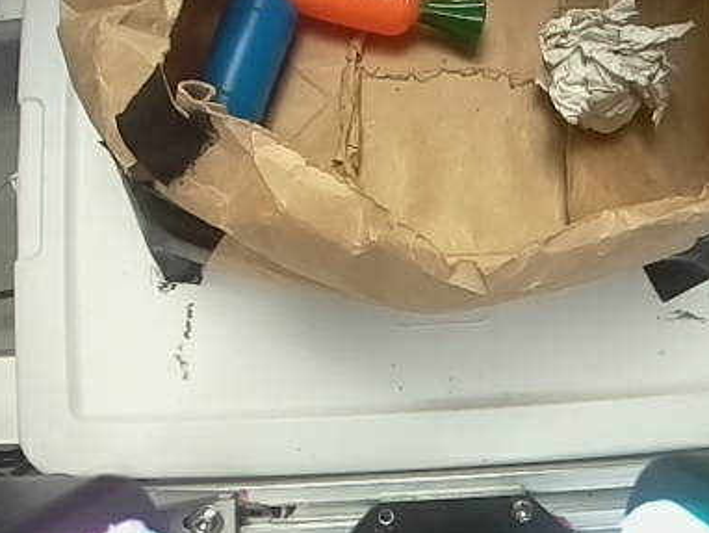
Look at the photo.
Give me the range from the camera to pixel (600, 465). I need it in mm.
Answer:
Roughly 275 mm from the viewpoint.
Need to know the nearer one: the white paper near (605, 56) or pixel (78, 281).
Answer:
The white paper near (605, 56) is the nearer one.
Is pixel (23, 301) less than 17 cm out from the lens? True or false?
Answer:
False.
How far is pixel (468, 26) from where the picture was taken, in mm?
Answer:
About 288 mm from the camera.
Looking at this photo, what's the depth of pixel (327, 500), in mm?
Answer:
About 281 mm from the camera.
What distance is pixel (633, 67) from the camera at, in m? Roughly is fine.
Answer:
Roughly 0.25 m from the viewpoint.
